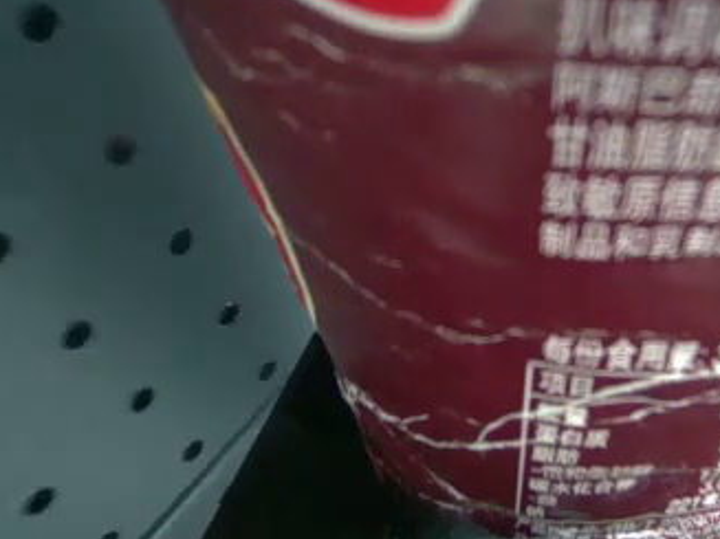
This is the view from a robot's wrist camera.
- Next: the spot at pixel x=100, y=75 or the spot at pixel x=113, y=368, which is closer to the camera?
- The spot at pixel x=100, y=75 is closest.
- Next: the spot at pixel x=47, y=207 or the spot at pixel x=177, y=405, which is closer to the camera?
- The spot at pixel x=47, y=207 is closest.
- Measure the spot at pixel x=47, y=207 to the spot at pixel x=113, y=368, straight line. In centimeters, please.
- Around 3.5 cm.
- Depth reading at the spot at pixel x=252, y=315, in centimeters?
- About 16.3 cm from the camera.
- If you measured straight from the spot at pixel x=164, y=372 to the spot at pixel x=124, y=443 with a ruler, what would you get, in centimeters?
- About 1.6 cm apart.
